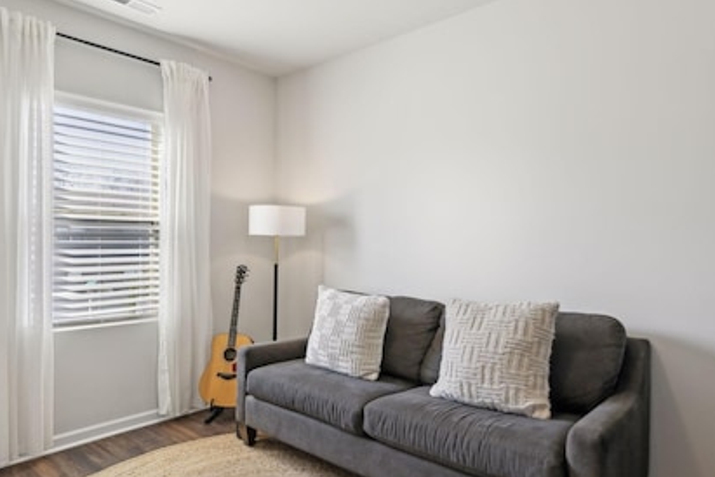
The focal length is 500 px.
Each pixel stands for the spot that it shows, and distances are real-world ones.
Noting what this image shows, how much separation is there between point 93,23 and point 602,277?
130 inches

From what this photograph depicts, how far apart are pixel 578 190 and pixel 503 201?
0.40 metres

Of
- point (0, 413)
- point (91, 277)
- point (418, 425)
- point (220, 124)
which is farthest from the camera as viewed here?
point (220, 124)

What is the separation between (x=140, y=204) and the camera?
10.7ft

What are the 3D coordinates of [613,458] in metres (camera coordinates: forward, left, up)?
(1.78, -0.89, -0.77)

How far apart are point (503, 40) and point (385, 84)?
0.86 metres

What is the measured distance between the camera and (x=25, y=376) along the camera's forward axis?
8.58 feet

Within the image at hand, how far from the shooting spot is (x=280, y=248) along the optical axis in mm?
4178

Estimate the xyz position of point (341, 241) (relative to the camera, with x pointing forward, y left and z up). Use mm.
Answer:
(3744, 129, -22)

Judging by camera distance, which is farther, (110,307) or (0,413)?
(110,307)

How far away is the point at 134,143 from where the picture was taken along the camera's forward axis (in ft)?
10.6

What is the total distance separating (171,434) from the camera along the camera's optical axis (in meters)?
3.08

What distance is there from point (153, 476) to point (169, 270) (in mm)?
1326

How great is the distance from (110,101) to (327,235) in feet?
5.75

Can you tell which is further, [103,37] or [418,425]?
[103,37]

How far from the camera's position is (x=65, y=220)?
114 inches

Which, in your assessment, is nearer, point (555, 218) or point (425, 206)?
point (555, 218)

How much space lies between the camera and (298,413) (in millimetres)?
2611

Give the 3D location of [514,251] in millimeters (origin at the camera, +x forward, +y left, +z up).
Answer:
(2891, -876, -77)

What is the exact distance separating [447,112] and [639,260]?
139cm

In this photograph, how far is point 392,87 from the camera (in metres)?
3.48

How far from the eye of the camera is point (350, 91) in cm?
373

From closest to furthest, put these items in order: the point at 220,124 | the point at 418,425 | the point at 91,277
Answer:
the point at 418,425 < the point at 91,277 < the point at 220,124
